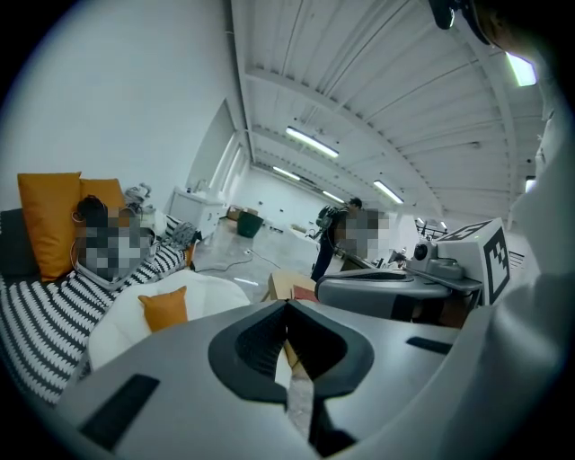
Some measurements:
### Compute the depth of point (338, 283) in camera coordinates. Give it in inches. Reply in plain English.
Along the camera's viewing axis, point (338, 283) is 3.8 in out.

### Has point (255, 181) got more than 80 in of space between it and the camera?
yes

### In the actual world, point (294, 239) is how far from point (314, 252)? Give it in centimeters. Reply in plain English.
In the real scene, point (294, 239) and point (314, 252) are separated by 62.4 cm, point to point.

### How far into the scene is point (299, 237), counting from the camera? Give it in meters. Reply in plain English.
The camera is separated from point (299, 237) by 3.321 m.

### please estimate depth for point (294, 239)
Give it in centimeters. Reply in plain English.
The depth of point (294, 239) is 343.3 cm.

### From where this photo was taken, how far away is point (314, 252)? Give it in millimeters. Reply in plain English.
The camera is separated from point (314, 252) by 3357 mm.

